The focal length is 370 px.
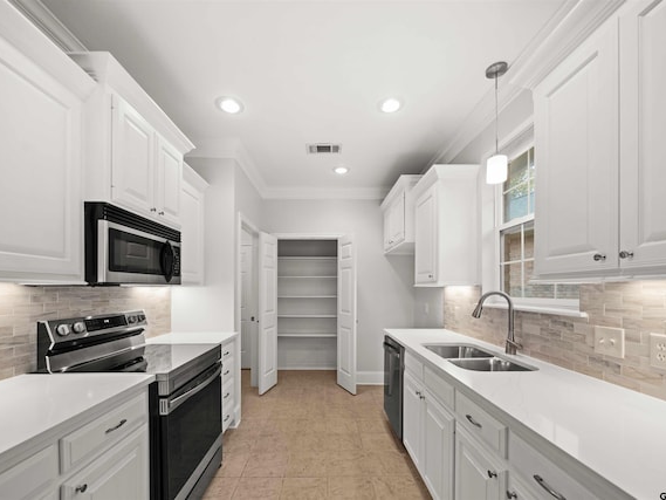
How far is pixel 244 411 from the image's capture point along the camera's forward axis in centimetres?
385

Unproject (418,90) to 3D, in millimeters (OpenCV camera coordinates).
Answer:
(582, -1087, 2509)

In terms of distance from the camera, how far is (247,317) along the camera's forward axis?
5540 millimetres

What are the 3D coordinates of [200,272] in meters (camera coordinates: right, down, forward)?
(-1.18, 0.20, 3.22)

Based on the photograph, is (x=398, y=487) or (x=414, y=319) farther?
(x=414, y=319)

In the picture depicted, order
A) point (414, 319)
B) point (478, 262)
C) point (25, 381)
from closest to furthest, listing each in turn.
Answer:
point (25, 381), point (478, 262), point (414, 319)

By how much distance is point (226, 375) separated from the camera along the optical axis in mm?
2995

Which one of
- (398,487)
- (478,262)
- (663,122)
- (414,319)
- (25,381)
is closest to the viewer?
(663,122)

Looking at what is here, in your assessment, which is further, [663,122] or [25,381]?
[25,381]

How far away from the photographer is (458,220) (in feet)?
9.91

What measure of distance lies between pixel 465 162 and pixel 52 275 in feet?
9.97

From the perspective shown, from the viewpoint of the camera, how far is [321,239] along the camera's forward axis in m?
5.38

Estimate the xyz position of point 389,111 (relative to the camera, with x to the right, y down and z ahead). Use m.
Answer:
(0.43, -1.06, 2.82)

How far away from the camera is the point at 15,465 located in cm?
97

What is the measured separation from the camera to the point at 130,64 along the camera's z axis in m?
2.19

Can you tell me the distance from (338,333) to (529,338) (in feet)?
9.81

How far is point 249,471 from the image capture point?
2634 millimetres

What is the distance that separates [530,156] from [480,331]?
53.7 inches

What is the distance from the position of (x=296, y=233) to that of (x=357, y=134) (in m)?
2.12

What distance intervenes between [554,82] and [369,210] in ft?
12.0

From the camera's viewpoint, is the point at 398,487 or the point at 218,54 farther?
the point at 398,487

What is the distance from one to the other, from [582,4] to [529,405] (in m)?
1.41

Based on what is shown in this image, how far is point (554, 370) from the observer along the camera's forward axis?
6.17 ft
